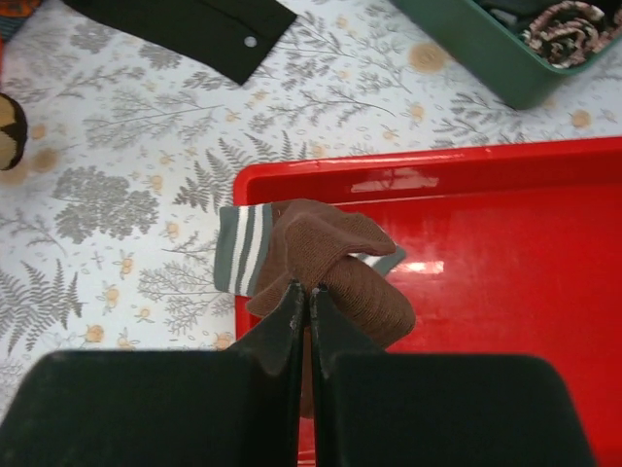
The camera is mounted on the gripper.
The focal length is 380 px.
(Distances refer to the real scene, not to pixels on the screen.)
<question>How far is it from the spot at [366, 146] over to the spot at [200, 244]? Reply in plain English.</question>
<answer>Straight-line distance, the spot at [366, 146] to the spot at [200, 244]: 207 millimeters.</answer>
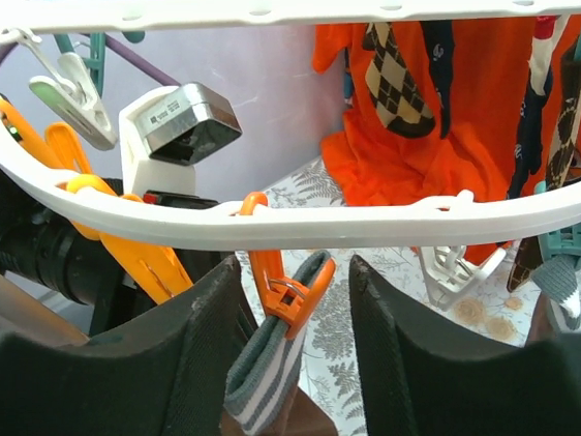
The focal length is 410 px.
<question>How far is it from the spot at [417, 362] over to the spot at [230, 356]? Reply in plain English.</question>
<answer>Straight-line distance, the spot at [417, 362] to the spot at [230, 356]: 86 millimeters.</answer>
